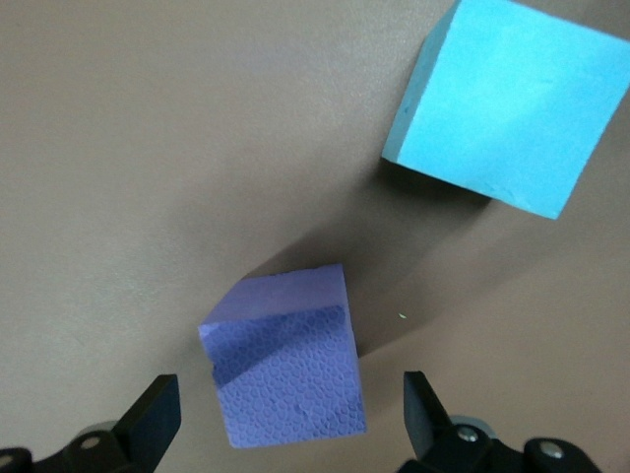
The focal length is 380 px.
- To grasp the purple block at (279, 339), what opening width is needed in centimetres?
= 5.8
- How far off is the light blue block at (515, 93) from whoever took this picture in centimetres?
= 12.3
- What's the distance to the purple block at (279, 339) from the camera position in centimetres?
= 14.9
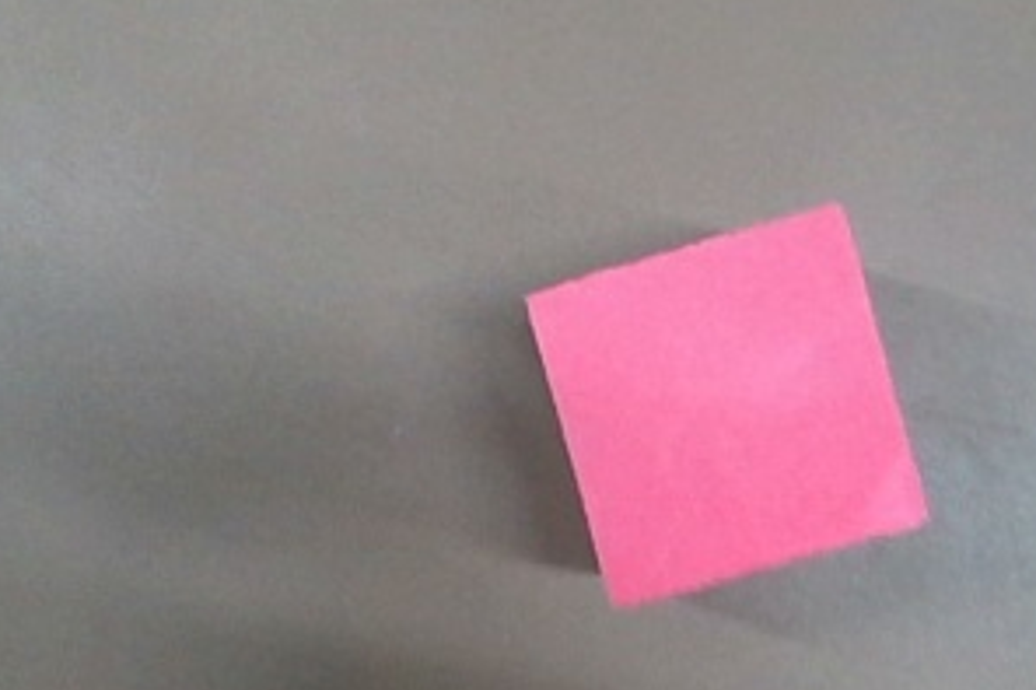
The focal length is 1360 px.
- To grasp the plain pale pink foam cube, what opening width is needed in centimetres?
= 5.9
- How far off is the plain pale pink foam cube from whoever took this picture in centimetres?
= 24.4
